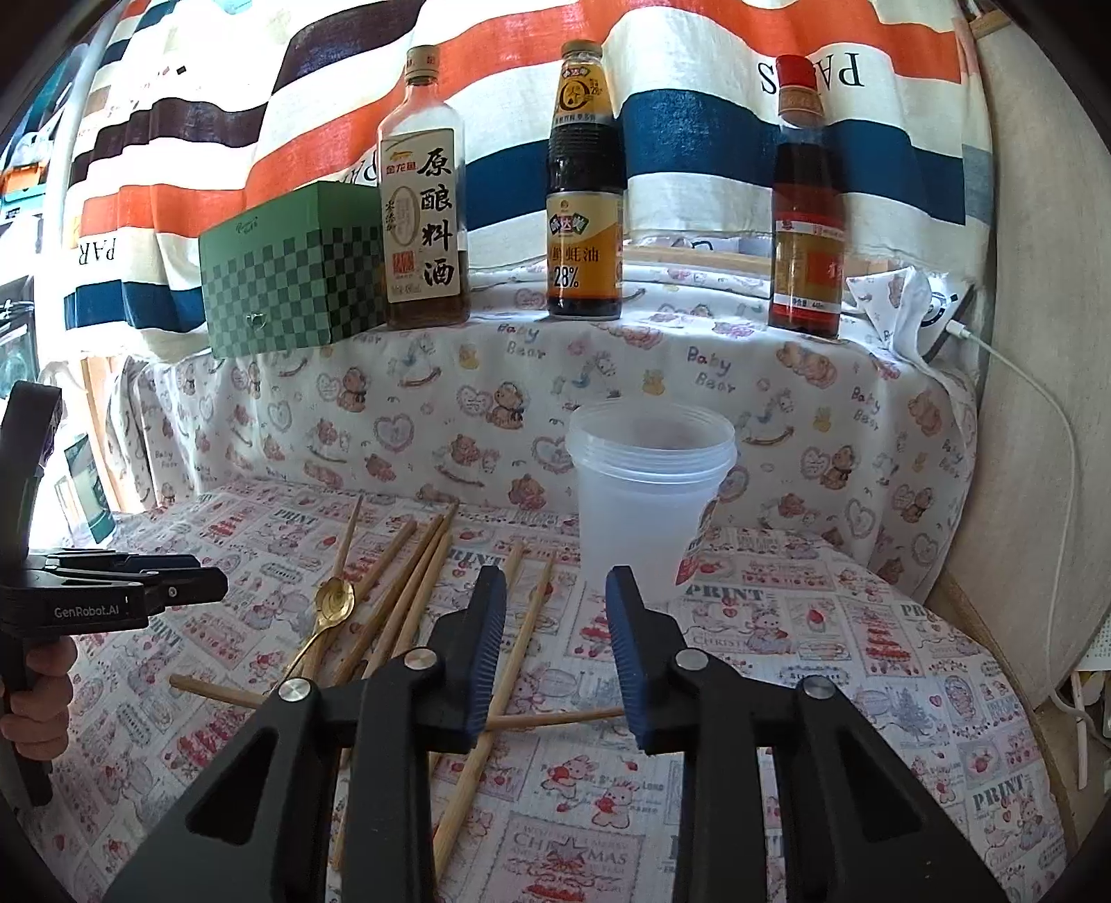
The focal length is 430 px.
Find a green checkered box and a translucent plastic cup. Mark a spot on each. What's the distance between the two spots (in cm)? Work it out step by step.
Green checkered box: pixel (291, 274), depth ≈ 26.2 cm
Translucent plastic cup: pixel (653, 465), depth ≈ 20.0 cm
Offset across the image ≈ 29.6 cm
Depth offset = 26.2 - 20.0 = 6.2 cm
Straight-line distance = √(offset across the image² + depth offset²) = √(29.6² + 6.2²) = 30.2 cm
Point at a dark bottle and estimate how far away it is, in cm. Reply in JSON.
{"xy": [807, 205], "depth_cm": 23.7}
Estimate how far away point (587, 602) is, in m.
0.249
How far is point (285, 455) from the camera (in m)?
0.362
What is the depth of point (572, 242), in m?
0.280
